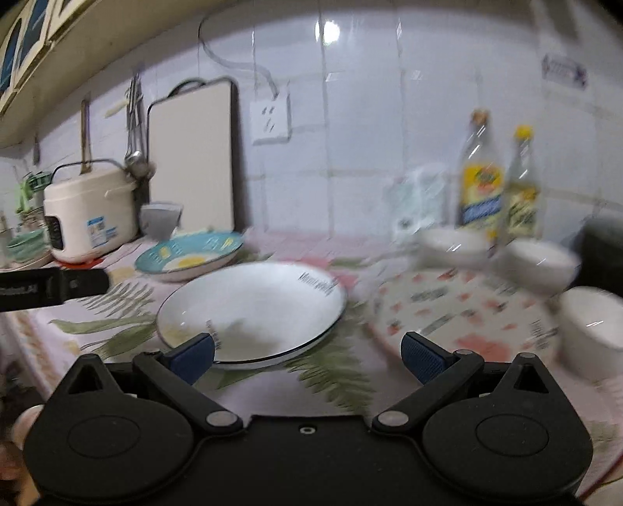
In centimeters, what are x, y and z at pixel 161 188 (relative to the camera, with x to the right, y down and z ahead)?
(-36.6, -20.4, 64.8)

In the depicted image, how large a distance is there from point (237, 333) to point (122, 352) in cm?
13.9

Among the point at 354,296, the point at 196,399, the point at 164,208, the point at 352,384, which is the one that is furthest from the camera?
the point at 164,208

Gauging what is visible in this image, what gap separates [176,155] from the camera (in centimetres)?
60.9

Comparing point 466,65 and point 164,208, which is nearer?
point 466,65

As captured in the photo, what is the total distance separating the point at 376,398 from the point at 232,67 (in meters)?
0.67

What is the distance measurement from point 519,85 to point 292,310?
582 millimetres

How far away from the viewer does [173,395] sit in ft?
0.21

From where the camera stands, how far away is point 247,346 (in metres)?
0.28

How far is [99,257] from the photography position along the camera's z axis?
1.922 ft

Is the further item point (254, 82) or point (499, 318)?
point (254, 82)

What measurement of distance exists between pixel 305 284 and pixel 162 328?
0.17 m

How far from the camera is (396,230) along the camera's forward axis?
514mm

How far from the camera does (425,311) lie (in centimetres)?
30.2

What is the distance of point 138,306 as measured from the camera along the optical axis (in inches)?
14.30

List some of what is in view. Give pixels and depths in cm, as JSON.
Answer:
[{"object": "white plate", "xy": [253, 308], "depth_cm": 33.5}, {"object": "pink plate", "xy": [463, 311], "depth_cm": 29.3}]

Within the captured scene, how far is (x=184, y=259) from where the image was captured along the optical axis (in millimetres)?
516

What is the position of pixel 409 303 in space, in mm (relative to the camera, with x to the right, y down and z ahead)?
(116, 38, 312)
